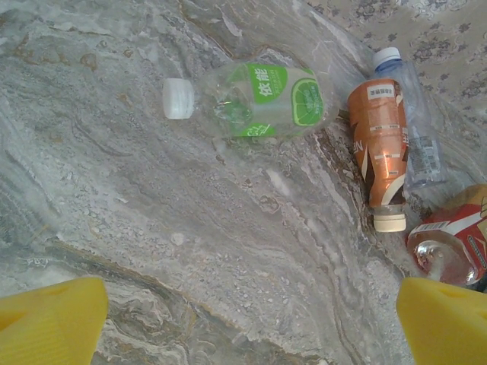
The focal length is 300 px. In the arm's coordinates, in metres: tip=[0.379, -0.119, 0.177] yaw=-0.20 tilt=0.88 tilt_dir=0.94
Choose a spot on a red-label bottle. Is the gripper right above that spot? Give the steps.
Red-label bottle: pixel (453, 243)
Going straight down, the gripper lands at: (158, 288)
Gap right in the image ≈ 0.281 m
Gap up in the image ≈ 0.042 m
Image right, in the arm's axes = (cos(yaw), sin(yaw)) = (cos(-0.20), sin(-0.20)) = (0.980, -0.199)
Image up, in the arm's axes = (-sin(yaw), cos(yaw)) = (0.199, 0.980)
Move = gap right * image right + gap up * image up = 0.281 * (0.980, -0.199) + 0.042 * (0.199, 0.980) = (0.284, -0.015) m
Target = tip + move = (0.379, -0.119) + (0.284, -0.015) = (0.663, -0.134) m
Distance to move = sqrt(0.284^2 + (-0.015)^2) = 0.284 m
Lined up (within 0.02 m)? 0.284 >= 0.02, so no
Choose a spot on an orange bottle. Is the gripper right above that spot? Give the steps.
Orange bottle: pixel (379, 148)
Going straight down, the gripper lands at: (158, 288)
Gap right in the image ≈ 0.206 m
Gap up in the image ≈ 0.139 m
Image right, in the arm's axes = (cos(yaw), sin(yaw)) = (cos(-0.20), sin(-0.20)) = (0.980, -0.199)
Image up, in the arm's axes = (-sin(yaw), cos(yaw)) = (0.199, 0.980)
Move = gap right * image right + gap up * image up = 0.206 * (0.980, -0.199) + 0.139 * (0.199, 0.980) = (0.230, 0.095) m
Target = tip + move = (0.379, -0.119) + (0.230, 0.095) = (0.609, -0.024) m
Distance to move = sqrt(0.230^2 + 0.095^2) = 0.249 m
Lined up (within 0.02 m)? 0.249 >= 0.02, so no
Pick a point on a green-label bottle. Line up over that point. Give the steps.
Green-label bottle: pixel (251, 99)
Going straight down, the gripper lands at: (158, 288)
Gap right in the image ≈ 0.050 m
Gap up in the image ≈ 0.146 m
Image right, in the arm's axes = (cos(yaw), sin(yaw)) = (cos(-0.20), sin(-0.20)) = (0.980, -0.199)
Image up, in the arm's axes = (-sin(yaw), cos(yaw)) = (0.199, 0.980)
Move = gap right * image right + gap up * image up = 0.050 * (0.980, -0.199) + 0.146 * (0.199, 0.980) = (0.078, 0.133) m
Target = tip + move = (0.379, -0.119) + (0.078, 0.133) = (0.457, 0.014) m
Distance to move = sqrt(0.078^2 + 0.133^2) = 0.154 m
Lined up before moving (within 0.02 m)? 0.154 >= 0.02, so no
